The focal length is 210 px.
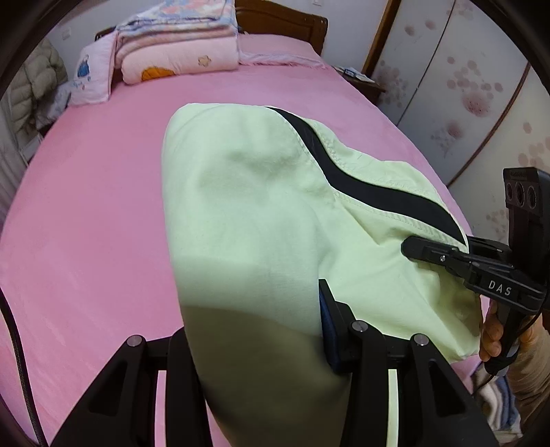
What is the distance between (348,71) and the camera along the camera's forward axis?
127.2 centimetres

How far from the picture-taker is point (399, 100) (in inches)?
51.14

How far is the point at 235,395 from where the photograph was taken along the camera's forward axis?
0.205 ft

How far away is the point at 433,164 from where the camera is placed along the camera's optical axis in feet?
3.812

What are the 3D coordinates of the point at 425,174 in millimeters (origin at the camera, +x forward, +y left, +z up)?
(662, -607, 234)

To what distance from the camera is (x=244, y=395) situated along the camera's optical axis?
63 millimetres

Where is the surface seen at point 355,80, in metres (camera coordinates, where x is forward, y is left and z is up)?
(1.250, -0.651, 1.198)

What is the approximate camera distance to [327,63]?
1.385 metres

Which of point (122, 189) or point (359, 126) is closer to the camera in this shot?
point (122, 189)

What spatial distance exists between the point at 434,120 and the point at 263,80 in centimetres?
123.4

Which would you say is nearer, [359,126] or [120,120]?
[120,120]

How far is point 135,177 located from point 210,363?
523mm

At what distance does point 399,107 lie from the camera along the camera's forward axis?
132.5 centimetres

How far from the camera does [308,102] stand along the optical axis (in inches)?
30.30

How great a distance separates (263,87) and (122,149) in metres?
0.658

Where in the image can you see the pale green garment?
(261, 220)

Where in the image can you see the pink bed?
(86, 206)

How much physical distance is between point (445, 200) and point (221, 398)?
0.895 m

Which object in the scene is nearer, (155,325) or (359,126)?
(155,325)
